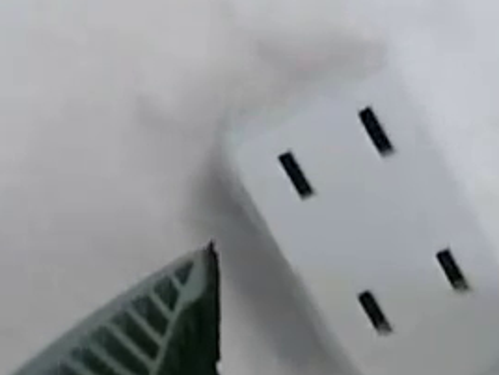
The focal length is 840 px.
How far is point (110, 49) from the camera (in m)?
0.124
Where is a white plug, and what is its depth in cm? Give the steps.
Location: (343, 176)
Endpoints: (311, 302), (468, 209)
Span in pixels = √((468 − 311)² + (302 − 209)²) = 182 px
Physical span ≈ 2.5 cm
Distance = focal length × physical span ÷ span in pixels = 840 × 2.5 ÷ 182 = 11.5 cm
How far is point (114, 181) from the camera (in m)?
0.128
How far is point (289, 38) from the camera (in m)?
0.124
